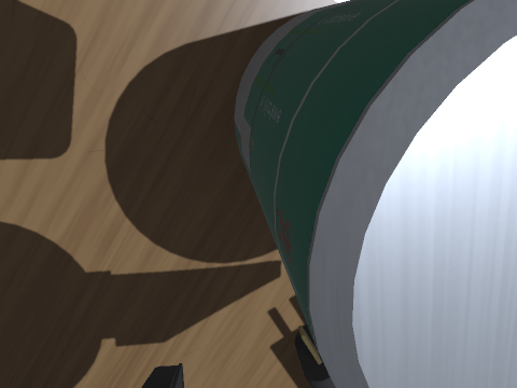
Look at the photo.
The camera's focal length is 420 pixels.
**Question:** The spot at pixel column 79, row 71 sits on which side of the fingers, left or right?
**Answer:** left

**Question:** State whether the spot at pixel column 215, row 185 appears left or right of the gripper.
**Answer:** left

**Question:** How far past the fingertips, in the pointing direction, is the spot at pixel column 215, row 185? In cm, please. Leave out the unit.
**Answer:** 6.8

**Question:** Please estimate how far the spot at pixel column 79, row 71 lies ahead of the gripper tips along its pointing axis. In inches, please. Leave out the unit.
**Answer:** 2.3

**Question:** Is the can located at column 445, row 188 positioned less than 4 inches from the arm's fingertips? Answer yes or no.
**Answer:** yes

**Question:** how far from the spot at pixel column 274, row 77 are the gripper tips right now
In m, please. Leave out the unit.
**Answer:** 0.068

